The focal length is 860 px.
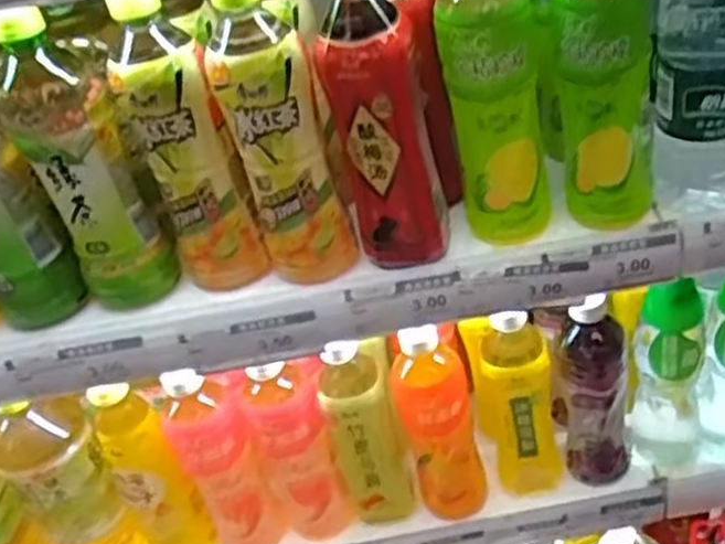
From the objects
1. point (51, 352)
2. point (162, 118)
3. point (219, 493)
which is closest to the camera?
point (162, 118)

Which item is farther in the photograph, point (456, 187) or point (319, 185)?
point (456, 187)

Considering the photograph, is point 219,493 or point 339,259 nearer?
point 339,259

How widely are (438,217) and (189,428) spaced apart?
0.950 feet

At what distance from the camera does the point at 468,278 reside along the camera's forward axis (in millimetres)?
623

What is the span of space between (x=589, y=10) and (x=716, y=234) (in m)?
0.194

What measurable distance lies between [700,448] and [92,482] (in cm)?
57.4

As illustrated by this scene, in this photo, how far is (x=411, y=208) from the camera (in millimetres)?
609

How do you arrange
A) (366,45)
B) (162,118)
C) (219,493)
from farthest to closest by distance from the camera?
1. (219,493)
2. (162,118)
3. (366,45)

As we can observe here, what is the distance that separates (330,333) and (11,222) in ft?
0.752

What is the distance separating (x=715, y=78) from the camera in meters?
0.546

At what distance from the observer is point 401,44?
0.541m

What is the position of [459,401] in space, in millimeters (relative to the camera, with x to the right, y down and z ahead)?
(86, 112, 730)

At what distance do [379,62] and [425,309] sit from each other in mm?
189

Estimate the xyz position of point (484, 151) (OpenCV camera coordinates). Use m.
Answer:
(0.087, -0.083, 0.592)

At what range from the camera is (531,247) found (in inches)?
24.33

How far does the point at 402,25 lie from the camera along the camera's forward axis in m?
0.551

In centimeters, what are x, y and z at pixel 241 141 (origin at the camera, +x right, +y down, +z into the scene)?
(-7.7, -8.5, 59.0)

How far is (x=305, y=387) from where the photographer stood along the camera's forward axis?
759 millimetres

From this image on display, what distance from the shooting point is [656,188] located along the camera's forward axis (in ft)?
2.105

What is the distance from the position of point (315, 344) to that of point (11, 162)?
0.778 ft

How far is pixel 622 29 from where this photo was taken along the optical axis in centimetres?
55.2

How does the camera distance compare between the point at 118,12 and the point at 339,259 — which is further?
the point at 339,259
